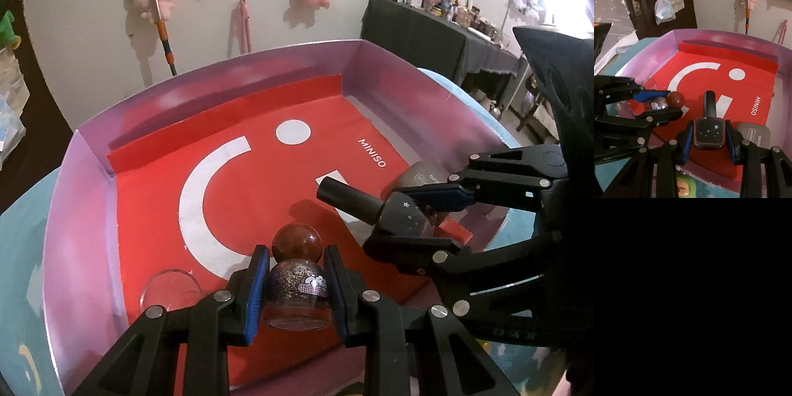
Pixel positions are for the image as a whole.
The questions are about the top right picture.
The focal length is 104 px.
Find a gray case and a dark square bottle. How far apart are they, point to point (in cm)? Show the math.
Gray case: at (756, 135), depth ≈ 11.1 cm
Dark square bottle: at (709, 133), depth ≈ 10.3 cm
Gap in the image plane ≈ 5.7 cm
Depth gap = 11.1 − 10.3 = 0.8 cm
Straight-line distance = √(gap in the image plane² + depth gap²) = √(5.7² + 0.8²) = 5.8 cm
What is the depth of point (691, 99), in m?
0.176
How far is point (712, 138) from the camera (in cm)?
10.0
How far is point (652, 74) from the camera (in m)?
0.226
